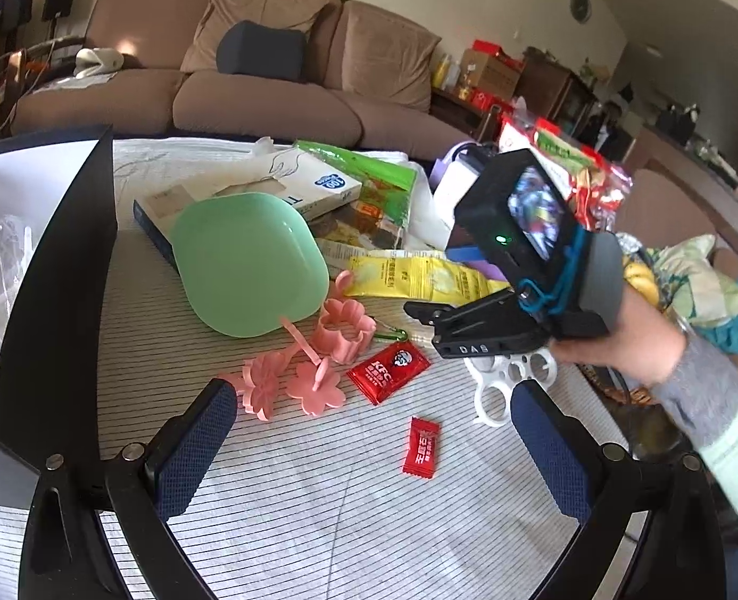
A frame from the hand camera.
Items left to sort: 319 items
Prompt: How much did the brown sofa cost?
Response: I can't tell its price.

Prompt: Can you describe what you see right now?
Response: I see a cluttered, striped covered table with a green plate, pink flower-shaped cutters, red and yellow packets and a white object with rings, while a hand holds a black gripper device on the right and a brown sofa stands behind.

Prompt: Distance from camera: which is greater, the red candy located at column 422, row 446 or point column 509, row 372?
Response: point column 509, row 372

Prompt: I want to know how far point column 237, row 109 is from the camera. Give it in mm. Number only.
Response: 816

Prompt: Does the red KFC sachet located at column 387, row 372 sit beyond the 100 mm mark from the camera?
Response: yep

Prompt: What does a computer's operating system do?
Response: It manages the computer's hardware and lets other programs run on it.

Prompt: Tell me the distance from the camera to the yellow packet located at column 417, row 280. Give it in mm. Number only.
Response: 327

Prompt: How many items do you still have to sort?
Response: 319 items

